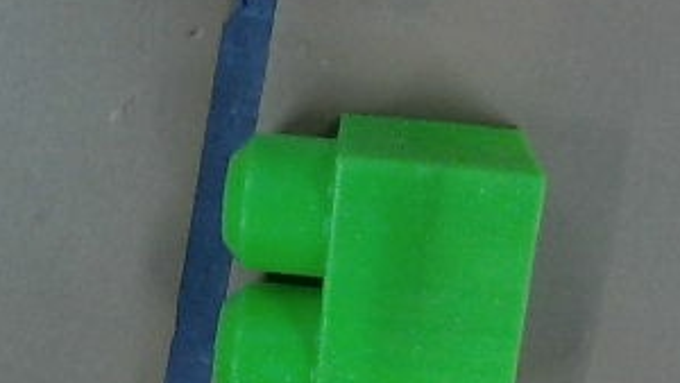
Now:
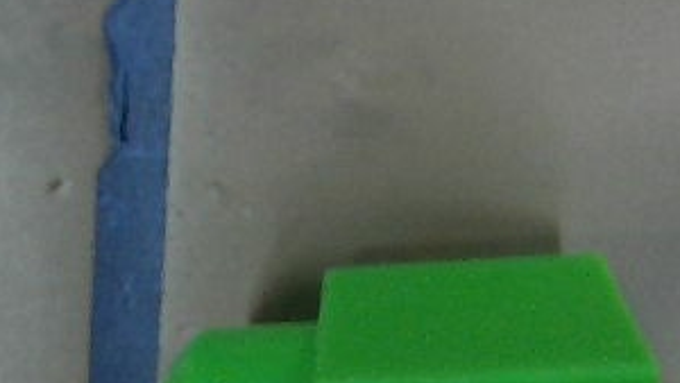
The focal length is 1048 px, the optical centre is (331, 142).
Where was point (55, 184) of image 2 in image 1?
[193, 31]
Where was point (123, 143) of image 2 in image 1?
[244, 6]
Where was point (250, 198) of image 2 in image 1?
[326, 53]
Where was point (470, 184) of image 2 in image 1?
[479, 55]
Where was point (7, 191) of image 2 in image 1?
[159, 34]
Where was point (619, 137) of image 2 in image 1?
[584, 30]
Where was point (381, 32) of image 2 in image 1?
out of view
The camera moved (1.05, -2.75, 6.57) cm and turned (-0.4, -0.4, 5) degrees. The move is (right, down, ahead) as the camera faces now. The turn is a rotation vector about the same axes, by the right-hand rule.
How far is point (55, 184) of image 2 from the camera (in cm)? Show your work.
In image 1: (193, 31)
Lens distortion: small
Corrected for the turn = (193, 31) rotated by (0.4, 0.4, -5) degrees = (191, 36)
Disparity in y = 36 - 184 = -148 px
Pixels from centre = 36 - 142 = -106 px
Depth = (focal length * move down - pixels from centre * move ahead) / disparity = (1048 * (-2.75) - (-106) * 6.57) / (-148) = (-2882 - (-696.42)) / (-148) = -2185.58 / (-148) = 14.8 cm
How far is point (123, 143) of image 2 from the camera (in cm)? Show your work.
In image 1: (244, 6)
Lens distortion: small
Corrected for the turn = (244, 6) rotated by (0.4, 0.4, -5) degrees = (239, 6)
Disparity in y = 6 - 143 = -137 px
Pixels from centre = 6 - 142 = -136 px
Depth = (focal length * move down - pixels from centre * move ahead) / disparity = (1048 * (-2.75) - (-136) * 6.57) / (-137) = (-2882 - (-893.52)) / (-137) = -1988.48 / (-137) = 14.5 cm
